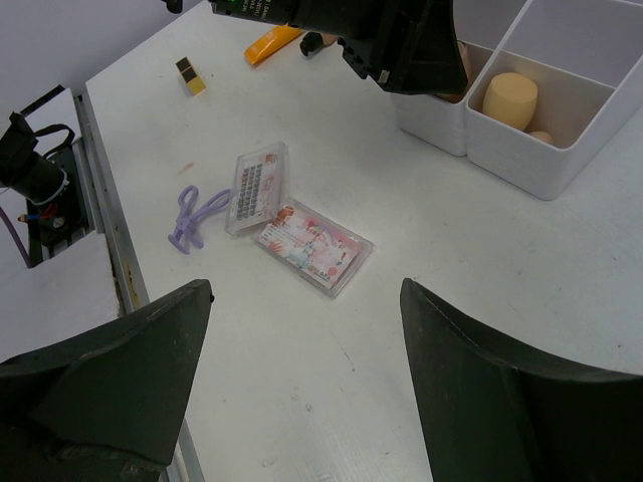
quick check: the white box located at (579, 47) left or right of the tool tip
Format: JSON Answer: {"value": "right"}
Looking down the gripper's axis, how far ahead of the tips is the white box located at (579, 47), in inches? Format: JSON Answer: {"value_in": 9.8}
